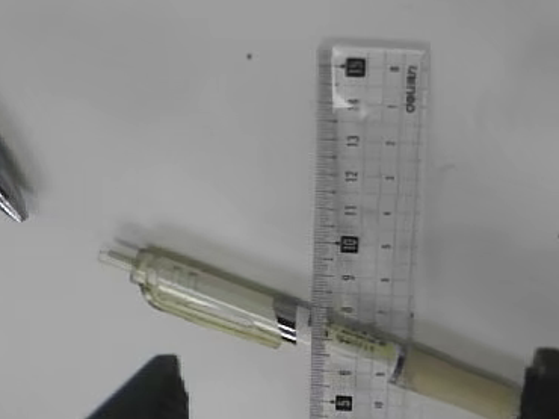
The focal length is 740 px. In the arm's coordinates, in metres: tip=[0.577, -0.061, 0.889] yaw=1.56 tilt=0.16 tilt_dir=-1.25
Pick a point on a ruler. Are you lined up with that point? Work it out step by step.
Ruler: at (372, 111)
Going straight down, the gripper lands at: (397, 148)
Error right in the image ≈ -0.008 m
Error up in the image ≈ 0.010 m
Image right, in the arm's axes = (cos(yaw), sin(yaw)) = (cos(1.56), sin(1.56)) = (0.011, 1.000)
Image up, in the arm's axes = (-sin(yaw), cos(yaw)) = (-1.000, 0.011)
Move = error right × image right + error up × image up = -0.008 × (0.011, 1.000) + 0.010 × (-1.000, 0.011) = (-0.010, -0.008) m
Goal = tip + move = (0.577, -0.061) + (-0.010, -0.008) = (0.567, -0.069) m
Length of the move = √((-0.010)² + (-0.008)²) = 0.013 m
Lined up (within 0.02 m)? 0.013 < 0.02, so yes
